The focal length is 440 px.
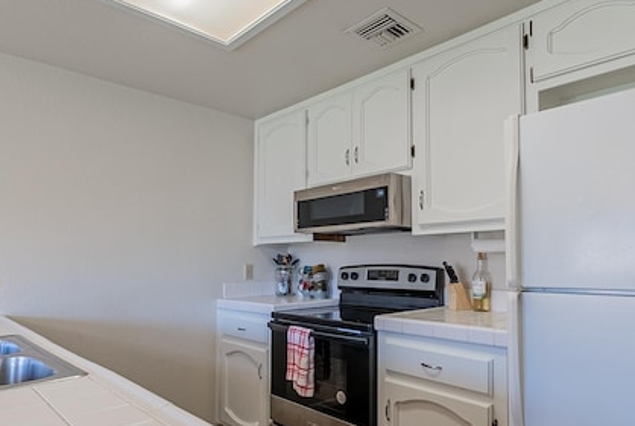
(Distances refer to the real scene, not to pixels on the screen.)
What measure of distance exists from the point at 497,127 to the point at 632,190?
0.74 m

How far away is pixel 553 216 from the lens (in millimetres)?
1218

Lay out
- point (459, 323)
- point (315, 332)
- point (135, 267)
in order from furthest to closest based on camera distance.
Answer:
1. point (135, 267)
2. point (315, 332)
3. point (459, 323)

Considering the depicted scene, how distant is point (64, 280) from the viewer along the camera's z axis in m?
2.20

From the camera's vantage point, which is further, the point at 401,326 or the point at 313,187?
the point at 313,187

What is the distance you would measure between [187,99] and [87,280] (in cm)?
120

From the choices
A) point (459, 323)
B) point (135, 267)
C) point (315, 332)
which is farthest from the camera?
point (135, 267)

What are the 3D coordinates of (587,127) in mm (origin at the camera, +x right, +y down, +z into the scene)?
(729, -228, 1189)

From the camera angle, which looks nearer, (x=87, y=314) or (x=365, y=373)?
(x=365, y=373)

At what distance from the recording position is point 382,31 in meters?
1.88

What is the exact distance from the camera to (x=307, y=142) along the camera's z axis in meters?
2.65

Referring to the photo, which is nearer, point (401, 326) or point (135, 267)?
point (401, 326)

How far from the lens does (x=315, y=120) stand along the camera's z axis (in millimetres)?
2606

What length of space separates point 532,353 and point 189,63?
6.37 ft

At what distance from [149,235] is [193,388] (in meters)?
0.98

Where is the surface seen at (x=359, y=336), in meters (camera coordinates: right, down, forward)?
(0.18, 0.54, 1.83)

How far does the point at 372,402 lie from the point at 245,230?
5.04ft

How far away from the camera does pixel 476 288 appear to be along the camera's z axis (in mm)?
1986

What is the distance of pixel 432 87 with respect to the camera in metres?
2.03

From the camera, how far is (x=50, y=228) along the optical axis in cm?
218

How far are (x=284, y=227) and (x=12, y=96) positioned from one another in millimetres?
1537

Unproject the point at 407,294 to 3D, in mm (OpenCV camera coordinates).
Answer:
(489, 444, 2320)

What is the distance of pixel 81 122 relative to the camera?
91.6 inches
